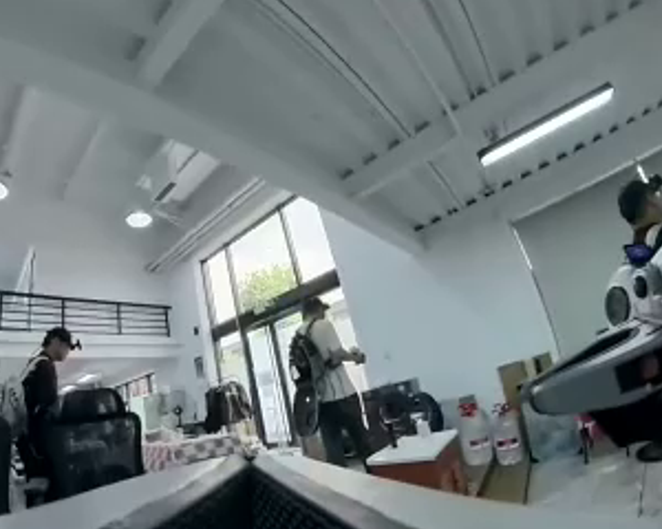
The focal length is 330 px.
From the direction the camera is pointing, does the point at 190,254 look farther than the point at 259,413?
Yes

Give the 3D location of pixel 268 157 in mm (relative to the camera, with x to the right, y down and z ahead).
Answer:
(-382, -691, 2081)

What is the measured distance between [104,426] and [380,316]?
3966 mm

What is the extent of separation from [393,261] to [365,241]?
0.55 metres

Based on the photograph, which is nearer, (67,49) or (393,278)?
(67,49)

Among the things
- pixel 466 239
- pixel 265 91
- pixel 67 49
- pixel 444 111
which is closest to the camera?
pixel 67 49

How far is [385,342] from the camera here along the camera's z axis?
15.553 ft

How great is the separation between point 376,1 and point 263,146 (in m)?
1.05

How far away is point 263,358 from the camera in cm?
605.5

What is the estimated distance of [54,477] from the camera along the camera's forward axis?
1036 millimetres

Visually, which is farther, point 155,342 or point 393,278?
point 155,342

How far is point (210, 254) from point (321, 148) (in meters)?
5.22

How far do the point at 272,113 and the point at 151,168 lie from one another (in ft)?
14.50

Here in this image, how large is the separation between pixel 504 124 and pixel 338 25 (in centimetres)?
193.8

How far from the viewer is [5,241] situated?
4.84m

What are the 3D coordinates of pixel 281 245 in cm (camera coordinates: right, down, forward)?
(-91.9, -36.0, 625.8)

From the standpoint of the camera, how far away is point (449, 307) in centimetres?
442.6

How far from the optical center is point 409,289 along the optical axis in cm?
471.7

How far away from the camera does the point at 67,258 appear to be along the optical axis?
5643 millimetres

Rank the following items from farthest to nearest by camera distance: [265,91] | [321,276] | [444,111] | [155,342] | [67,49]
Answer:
1. [155,342]
2. [321,276]
3. [444,111]
4. [265,91]
5. [67,49]

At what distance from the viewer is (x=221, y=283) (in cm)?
684.2

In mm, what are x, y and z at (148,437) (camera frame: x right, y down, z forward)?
(-1551, 1550, 2410)

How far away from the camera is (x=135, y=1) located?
112.7 centimetres
